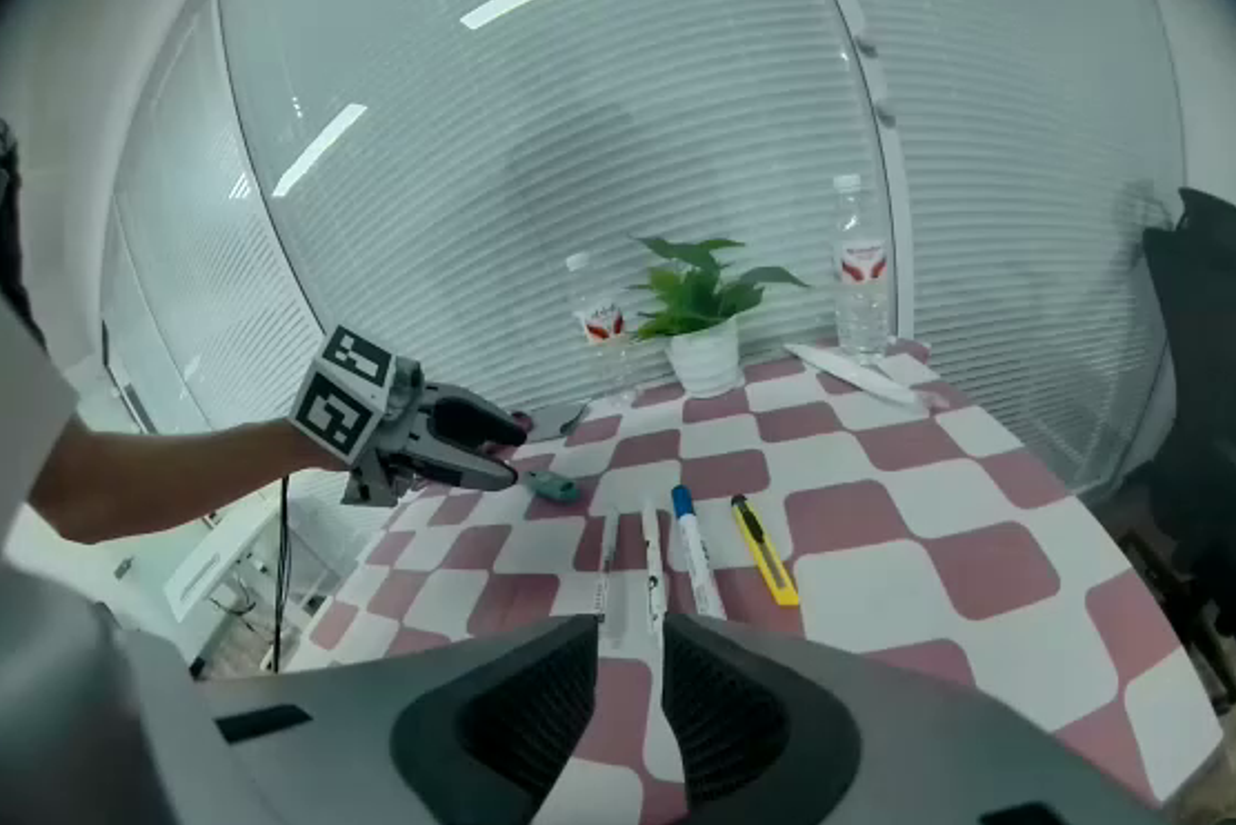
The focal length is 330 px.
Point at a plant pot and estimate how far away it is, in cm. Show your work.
Position in the image: (705, 356)
Edge pixels: (676, 372), (737, 352)
Size in the image = sqrt((737 - 676)^2 + (372 - 352)^2) = 64 px
Physical size ≈ 8.3 cm
Depth = focal length * physical size / size in the image = 330 * 8.3 / 64 = 42.8 cm
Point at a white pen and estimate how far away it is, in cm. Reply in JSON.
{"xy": [650, 514], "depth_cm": 28.7}
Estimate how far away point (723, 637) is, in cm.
8.5
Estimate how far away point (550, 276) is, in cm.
51.3
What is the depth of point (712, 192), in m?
0.414
